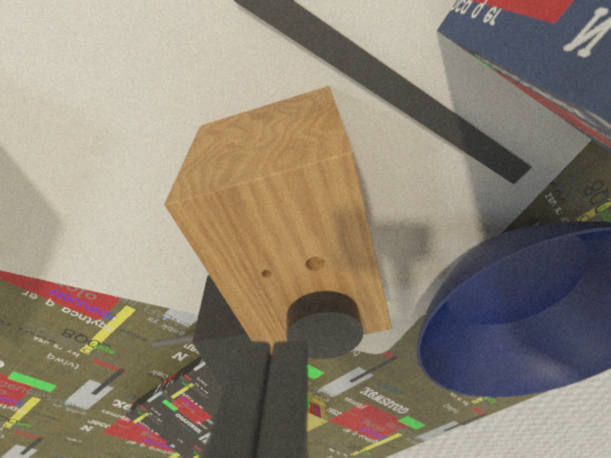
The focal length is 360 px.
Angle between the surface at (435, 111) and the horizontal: 0 deg
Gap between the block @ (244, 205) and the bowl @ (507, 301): 0.035 metres
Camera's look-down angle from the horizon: 52 deg
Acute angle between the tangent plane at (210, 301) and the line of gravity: 0 deg
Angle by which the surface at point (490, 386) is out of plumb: 26 deg
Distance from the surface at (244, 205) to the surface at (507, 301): 0.232 metres
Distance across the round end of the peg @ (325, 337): 0.034 metres
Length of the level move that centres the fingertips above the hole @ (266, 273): 0.026 metres
